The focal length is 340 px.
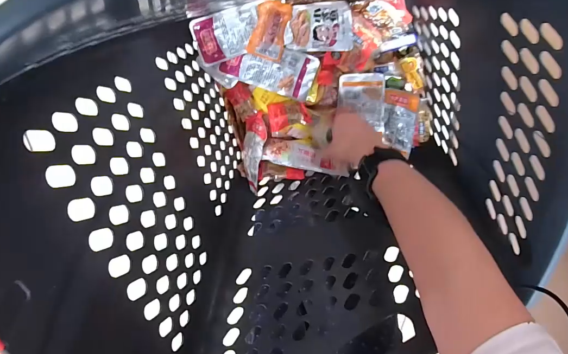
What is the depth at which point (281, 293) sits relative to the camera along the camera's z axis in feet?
1.32

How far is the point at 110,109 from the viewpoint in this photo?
272 mm

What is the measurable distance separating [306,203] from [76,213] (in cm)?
37.4

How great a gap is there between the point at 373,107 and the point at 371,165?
0.21m

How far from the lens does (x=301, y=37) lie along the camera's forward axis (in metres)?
0.45

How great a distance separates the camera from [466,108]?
15.95 inches

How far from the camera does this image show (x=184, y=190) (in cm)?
38.9

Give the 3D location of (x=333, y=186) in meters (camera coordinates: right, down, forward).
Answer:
(0.084, 0.015, 0.565)

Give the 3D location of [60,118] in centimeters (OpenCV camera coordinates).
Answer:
(-17.3, -5.1, 21.7)

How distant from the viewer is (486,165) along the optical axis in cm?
37.6

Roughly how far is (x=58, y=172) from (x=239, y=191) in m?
0.38

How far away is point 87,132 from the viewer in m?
0.24

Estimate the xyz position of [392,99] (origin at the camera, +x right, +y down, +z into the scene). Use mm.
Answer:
(178, -132, 527)

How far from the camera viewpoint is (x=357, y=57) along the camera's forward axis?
1.632 feet

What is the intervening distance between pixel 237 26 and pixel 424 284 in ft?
1.31

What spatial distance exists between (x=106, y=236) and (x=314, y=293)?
255mm

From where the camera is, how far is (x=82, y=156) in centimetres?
22.9
